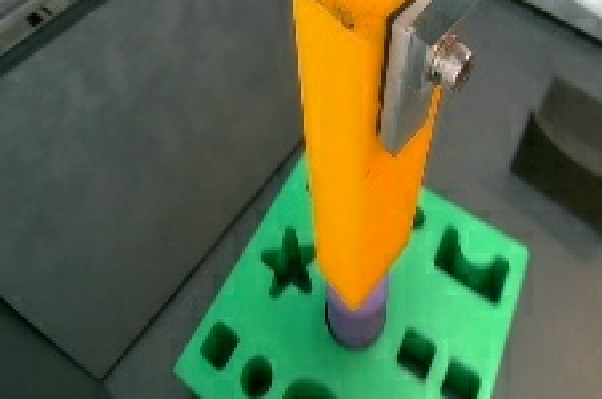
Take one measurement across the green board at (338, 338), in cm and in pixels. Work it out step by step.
Actual span: about 24.0 cm
Opposite edges: (213, 304), (493, 381)
Span in the image = sqrt((493 - 213)^2 + (381 - 304)^2) = 290 px
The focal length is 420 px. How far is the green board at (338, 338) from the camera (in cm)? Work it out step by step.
Depth = focal length * actual span / span in the image = 420 * 24.0 / 290 = 34.8 cm
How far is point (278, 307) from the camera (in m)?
0.366
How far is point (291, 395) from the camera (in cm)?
34.6
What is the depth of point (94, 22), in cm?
38.6
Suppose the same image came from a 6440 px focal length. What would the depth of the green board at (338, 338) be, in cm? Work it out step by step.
Depth = focal length * actual span / span in the image = 6440 * 24.0 / 290 = 533.0 cm
